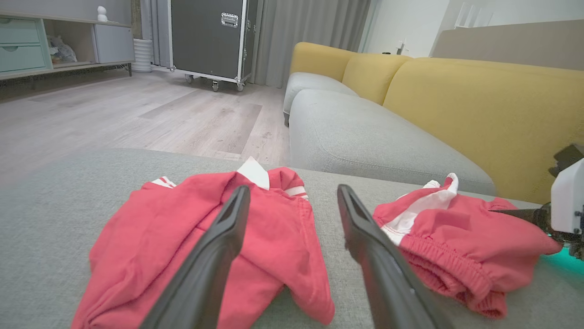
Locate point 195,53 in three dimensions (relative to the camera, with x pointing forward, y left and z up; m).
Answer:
(2.175, 0.959, 1.201)

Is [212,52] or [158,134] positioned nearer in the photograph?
[158,134]

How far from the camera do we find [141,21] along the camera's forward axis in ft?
8.075

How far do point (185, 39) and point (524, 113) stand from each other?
2534 millimetres

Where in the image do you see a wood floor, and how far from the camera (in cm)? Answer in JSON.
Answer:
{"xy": [137, 114], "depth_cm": 142.2}

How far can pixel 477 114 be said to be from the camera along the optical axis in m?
0.779

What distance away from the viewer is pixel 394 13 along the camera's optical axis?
221.6 centimetres

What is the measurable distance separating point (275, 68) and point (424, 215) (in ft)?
11.399

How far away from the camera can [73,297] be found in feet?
0.463

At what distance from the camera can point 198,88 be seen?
7.730 feet

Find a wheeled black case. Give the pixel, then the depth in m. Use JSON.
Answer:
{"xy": [205, 36], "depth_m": 2.107}

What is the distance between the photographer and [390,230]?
193 millimetres

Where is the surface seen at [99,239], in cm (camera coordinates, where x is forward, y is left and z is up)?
(17.1, 15.2, -5.1)

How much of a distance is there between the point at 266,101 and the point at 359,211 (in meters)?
2.477

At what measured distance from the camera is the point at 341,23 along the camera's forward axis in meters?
3.039

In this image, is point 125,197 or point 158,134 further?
point 158,134

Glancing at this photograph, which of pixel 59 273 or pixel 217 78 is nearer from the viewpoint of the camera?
pixel 59 273

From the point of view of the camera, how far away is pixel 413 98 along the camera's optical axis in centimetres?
118.8

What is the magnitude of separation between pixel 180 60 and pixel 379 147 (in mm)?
2346
